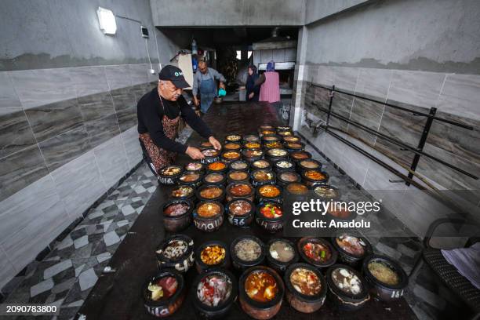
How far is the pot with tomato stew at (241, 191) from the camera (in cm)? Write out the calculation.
Edge pixels: (225, 192), (254, 192)
Actual size ≈ 25.5 cm
Size in pixels = 254 - 225 = 29 px
Focal length ≈ 210 px
Distance from the camera = focal length × actual size / size in pixels = 210 × 25.5 / 29 = 184.7 cm
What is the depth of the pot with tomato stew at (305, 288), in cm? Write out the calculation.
Edge pixels: (305, 263), (305, 313)
Actual size ≈ 26.8 cm
Size in pixels = 313 - 263 = 50 px
Distance from the camera = focal length × actual size / size in pixels = 210 × 26.8 / 50 = 112.6 cm
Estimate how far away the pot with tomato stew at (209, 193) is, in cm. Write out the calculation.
Edge pixels: (196, 192), (224, 194)
Actual size ≈ 25.2 cm
Size in pixels = √((224 - 196)² + (194 - 192)²) = 28 px
Distance from the camera = focal length × actual size / size in pixels = 210 × 25.2 / 28 = 189.0 cm
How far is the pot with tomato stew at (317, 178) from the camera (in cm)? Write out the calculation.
Edge pixels: (301, 178), (329, 178)
Actual size ≈ 27.2 cm
Size in pixels = 329 - 301 = 28 px
Distance from the camera = focal length × actual size / size in pixels = 210 × 27.2 / 28 = 204.0 cm
